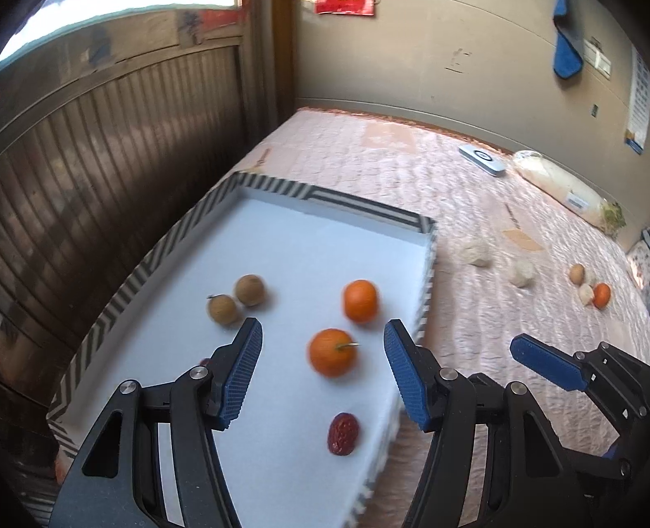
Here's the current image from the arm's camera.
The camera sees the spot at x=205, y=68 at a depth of 333 mm.
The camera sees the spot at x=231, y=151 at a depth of 519 mm.
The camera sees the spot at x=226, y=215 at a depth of 264 mm.
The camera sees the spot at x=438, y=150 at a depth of 410 mm.
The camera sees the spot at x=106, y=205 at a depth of 235 mm.
